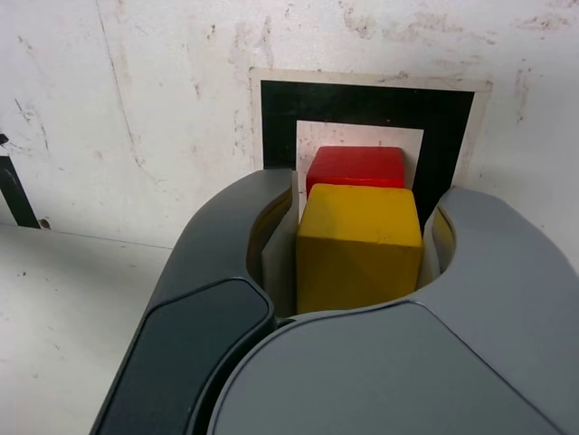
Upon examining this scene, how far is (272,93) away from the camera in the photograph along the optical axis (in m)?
0.17

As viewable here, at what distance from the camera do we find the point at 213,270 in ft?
0.26

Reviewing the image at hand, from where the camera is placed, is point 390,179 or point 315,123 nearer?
point 390,179

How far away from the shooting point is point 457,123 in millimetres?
161

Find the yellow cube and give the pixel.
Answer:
[357,246]

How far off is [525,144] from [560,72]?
31 millimetres

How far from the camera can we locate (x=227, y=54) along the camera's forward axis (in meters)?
0.17

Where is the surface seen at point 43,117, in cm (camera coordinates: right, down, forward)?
(-14.3, -5.9, 20.6)

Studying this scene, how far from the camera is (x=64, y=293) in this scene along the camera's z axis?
11.38 inches

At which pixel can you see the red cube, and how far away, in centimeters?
(355, 168), 15.3 centimeters

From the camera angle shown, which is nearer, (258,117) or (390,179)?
(390,179)

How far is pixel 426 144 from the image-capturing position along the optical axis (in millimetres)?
168

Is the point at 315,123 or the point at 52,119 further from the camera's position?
the point at 52,119

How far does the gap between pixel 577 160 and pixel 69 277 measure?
0.34 meters

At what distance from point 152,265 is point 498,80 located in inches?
9.09

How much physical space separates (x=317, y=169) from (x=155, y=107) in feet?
0.32

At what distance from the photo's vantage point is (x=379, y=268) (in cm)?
11.2

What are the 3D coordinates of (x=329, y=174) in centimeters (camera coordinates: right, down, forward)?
(1.8, -1.8, 14.9)

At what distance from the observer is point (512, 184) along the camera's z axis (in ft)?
0.55
